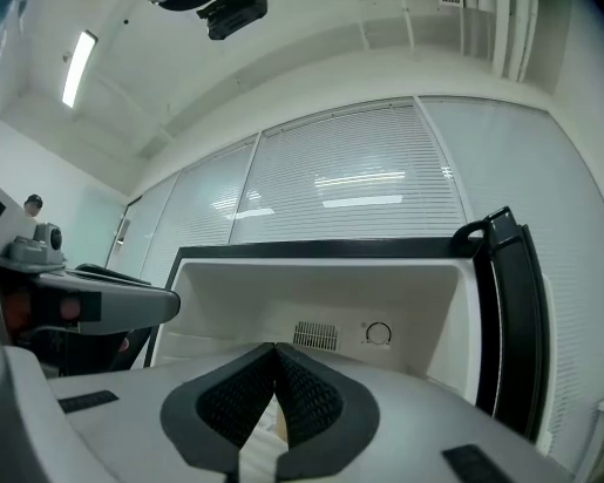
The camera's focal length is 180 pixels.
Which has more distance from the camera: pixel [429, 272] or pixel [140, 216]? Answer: I'd go with pixel [140, 216].
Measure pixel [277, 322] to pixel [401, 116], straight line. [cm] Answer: Estimated: 118 cm.
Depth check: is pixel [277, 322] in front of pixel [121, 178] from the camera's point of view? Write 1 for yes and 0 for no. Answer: 1
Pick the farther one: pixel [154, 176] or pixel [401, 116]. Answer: My answer is pixel [154, 176].
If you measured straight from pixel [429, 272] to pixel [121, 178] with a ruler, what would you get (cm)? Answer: Somewhere around 466 cm.
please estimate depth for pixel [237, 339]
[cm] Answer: It's roughly 36 cm from the lens.
